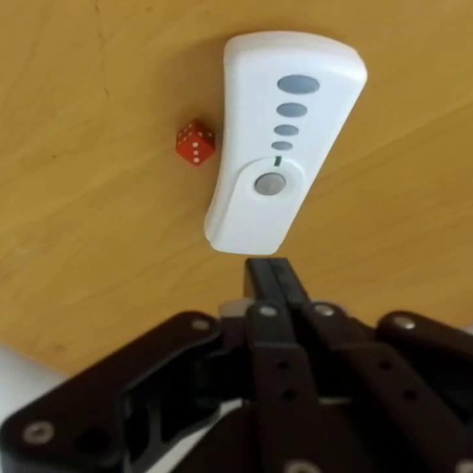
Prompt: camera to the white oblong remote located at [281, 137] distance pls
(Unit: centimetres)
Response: 21.9 centimetres

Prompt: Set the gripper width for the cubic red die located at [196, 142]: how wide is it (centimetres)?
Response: 2.1 centimetres

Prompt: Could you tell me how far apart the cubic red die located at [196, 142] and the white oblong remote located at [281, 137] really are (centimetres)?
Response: 4.6 centimetres

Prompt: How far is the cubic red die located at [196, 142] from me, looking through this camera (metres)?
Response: 0.245 metres

